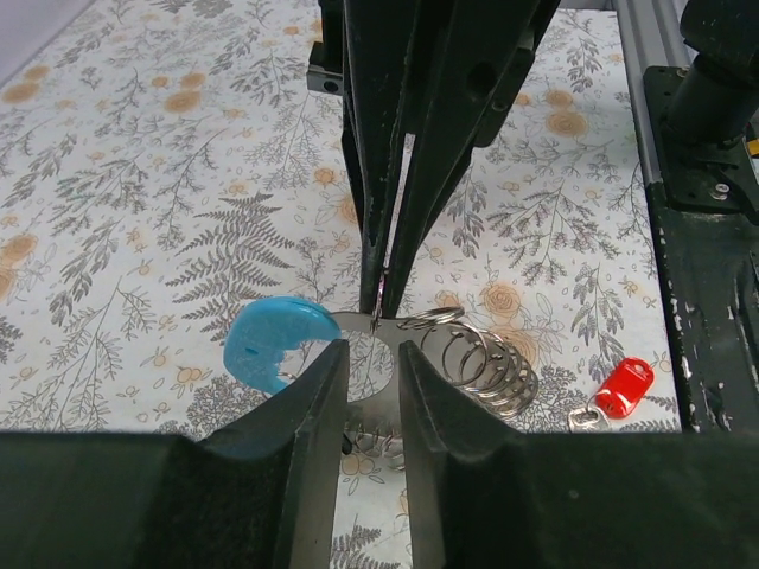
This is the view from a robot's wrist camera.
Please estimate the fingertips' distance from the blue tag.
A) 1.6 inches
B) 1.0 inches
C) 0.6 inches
A) 1.6 inches
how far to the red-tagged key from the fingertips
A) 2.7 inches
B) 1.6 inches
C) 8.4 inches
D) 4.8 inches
C) 8.4 inches
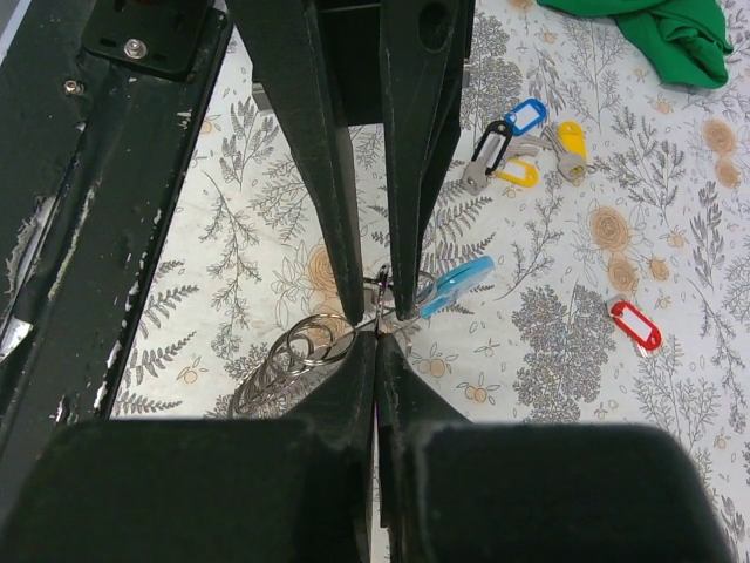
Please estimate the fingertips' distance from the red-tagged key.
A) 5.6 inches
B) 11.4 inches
B) 11.4 inches
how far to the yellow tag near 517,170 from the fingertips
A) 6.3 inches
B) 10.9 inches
B) 10.9 inches
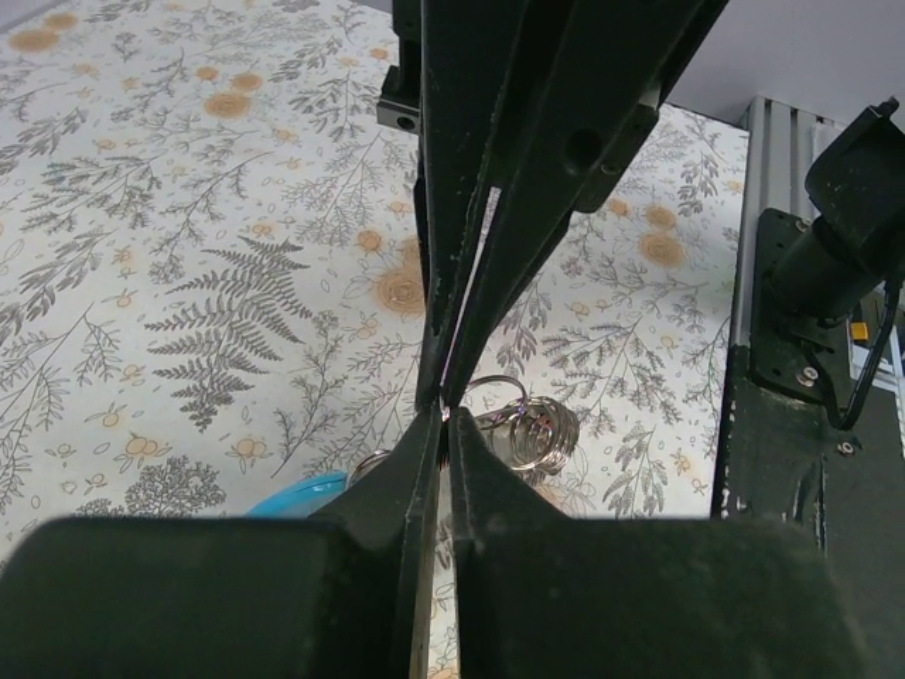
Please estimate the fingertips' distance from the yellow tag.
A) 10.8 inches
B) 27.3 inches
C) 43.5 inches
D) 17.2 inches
D) 17.2 inches
